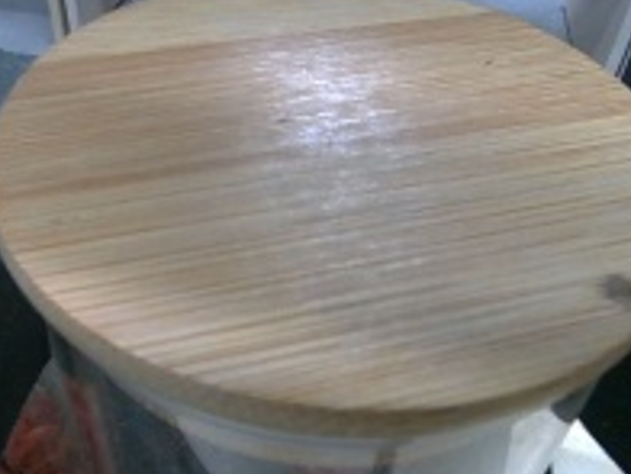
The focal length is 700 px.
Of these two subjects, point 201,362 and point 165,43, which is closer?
point 201,362

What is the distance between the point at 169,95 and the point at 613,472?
0.723ft

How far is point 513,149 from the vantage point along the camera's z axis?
0.06m

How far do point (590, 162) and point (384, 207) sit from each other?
18mm

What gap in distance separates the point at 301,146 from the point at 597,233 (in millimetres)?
23

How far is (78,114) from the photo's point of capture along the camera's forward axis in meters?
0.06

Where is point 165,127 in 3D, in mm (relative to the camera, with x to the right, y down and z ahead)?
(-13, -9, 58)

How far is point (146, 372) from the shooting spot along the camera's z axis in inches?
1.66

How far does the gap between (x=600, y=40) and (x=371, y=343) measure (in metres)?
1.67

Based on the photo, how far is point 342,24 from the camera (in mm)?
74

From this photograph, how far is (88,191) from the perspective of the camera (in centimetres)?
5.1

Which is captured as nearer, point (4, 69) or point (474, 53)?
point (474, 53)

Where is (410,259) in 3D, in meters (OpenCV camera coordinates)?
(0.006, 0.001, 0.050)

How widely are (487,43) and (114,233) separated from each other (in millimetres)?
44

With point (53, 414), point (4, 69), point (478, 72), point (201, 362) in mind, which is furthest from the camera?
point (4, 69)

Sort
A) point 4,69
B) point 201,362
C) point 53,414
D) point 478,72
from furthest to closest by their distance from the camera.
point 4,69 → point 53,414 → point 478,72 → point 201,362

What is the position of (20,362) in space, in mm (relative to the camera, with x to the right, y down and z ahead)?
(-35, 15, 79)

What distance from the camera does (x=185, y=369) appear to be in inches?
1.63

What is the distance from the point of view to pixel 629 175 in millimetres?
58

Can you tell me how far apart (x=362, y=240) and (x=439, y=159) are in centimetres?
1.2

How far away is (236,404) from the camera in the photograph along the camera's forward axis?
1.65 inches

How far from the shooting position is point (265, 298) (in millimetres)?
46

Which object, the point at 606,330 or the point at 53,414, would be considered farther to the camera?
the point at 53,414
